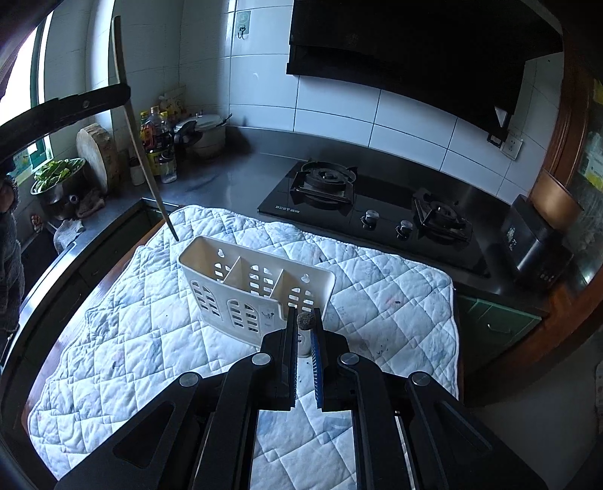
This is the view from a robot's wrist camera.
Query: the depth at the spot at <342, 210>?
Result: 68.2 centimetres
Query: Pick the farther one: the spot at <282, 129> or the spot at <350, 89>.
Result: the spot at <282, 129>
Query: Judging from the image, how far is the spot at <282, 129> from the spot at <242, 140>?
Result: 19.2 centimetres
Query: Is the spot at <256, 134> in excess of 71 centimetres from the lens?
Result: yes
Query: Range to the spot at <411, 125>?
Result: 73.0 centimetres
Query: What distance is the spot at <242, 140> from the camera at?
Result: 94.5 centimetres
